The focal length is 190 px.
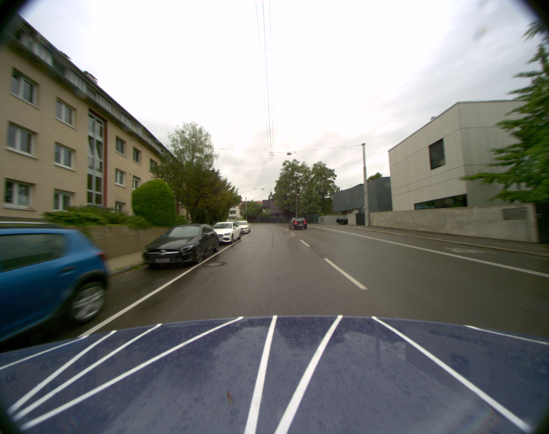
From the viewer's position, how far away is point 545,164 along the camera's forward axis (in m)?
5.81

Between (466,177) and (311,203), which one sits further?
(311,203)

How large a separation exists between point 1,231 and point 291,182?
39.7 metres

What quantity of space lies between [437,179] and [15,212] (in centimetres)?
2410

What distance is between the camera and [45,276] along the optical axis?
255cm

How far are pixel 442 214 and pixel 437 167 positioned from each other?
4255mm

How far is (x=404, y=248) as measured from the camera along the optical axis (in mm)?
8718

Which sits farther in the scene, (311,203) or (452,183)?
(311,203)

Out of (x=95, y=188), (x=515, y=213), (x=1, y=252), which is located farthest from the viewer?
(x=95, y=188)

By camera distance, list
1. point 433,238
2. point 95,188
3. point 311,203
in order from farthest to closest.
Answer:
point 311,203
point 95,188
point 433,238

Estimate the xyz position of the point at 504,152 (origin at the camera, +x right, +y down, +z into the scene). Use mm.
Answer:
(11835, -3468, 9978)

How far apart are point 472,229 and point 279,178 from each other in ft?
125

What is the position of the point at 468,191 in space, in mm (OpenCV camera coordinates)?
(11188, -1628, 11193)

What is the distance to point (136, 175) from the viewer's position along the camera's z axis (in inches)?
730

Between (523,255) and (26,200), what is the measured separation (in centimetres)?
2159

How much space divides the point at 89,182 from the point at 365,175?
2401 centimetres

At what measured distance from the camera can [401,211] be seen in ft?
56.3

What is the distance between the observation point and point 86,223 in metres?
6.86

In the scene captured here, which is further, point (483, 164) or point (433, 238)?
point (483, 164)

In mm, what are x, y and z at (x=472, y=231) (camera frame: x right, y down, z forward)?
(9541, 616, 9348)

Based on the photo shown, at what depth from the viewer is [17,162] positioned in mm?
9459

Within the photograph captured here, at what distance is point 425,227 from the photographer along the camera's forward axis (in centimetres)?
1229

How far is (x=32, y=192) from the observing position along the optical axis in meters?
10.2
